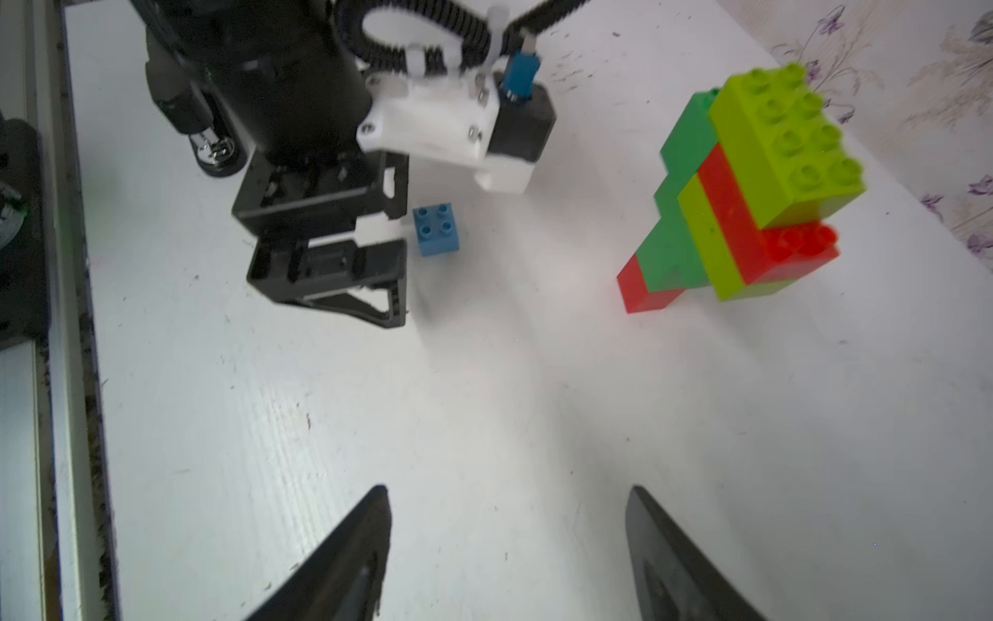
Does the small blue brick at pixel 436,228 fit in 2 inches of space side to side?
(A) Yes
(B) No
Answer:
A
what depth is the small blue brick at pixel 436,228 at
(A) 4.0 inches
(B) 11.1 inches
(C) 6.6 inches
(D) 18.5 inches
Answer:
B
